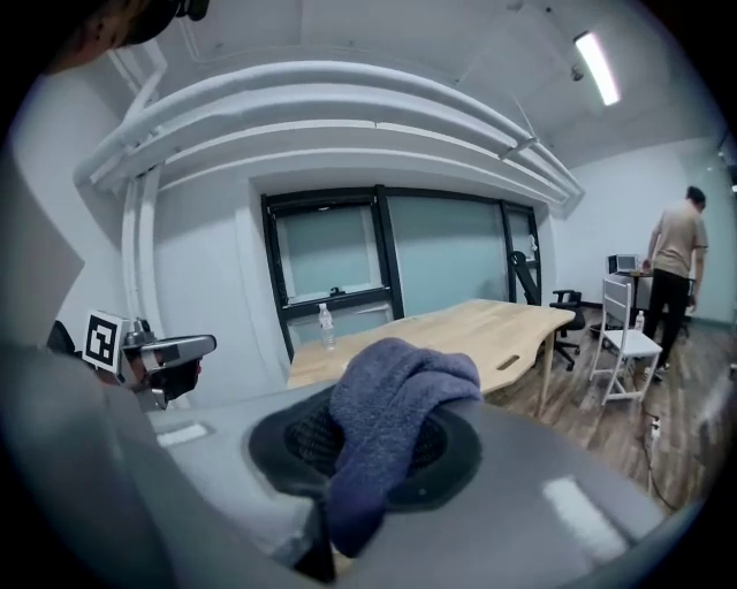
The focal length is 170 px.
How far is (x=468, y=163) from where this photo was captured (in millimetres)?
1286

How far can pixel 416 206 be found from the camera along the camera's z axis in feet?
5.043

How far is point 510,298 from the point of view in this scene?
6.408 feet

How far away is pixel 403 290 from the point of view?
60.45 inches

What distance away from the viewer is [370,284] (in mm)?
1468

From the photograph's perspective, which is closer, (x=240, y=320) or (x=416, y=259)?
(x=240, y=320)

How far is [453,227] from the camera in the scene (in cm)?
166.9

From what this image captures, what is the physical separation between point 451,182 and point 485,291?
1273 millimetres

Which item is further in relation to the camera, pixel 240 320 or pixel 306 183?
pixel 306 183

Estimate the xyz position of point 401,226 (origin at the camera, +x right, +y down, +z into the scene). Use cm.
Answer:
(28.9, -60.2, 150.2)

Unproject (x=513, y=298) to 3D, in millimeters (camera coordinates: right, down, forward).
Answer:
(1902, 77, 1928)

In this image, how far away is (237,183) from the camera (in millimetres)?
817

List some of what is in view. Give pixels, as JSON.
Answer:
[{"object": "cloth", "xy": [397, 384]}]

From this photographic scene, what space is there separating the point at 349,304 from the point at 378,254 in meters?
0.482

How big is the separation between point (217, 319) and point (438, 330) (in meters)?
1.262

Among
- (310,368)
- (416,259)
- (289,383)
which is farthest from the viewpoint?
(416,259)

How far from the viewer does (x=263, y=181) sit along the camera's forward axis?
920mm

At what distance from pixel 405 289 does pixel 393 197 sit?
33.50 inches
